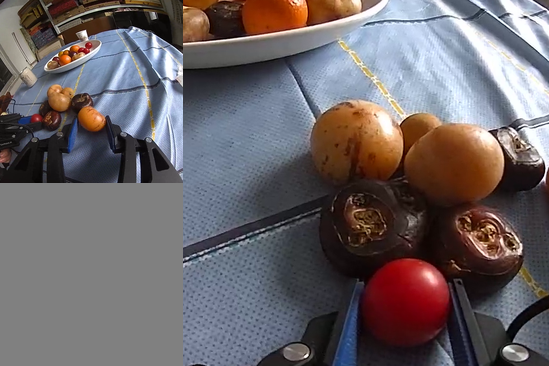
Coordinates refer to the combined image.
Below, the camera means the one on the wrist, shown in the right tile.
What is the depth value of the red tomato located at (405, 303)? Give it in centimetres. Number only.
10.5

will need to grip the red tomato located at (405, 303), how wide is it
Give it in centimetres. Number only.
3.0

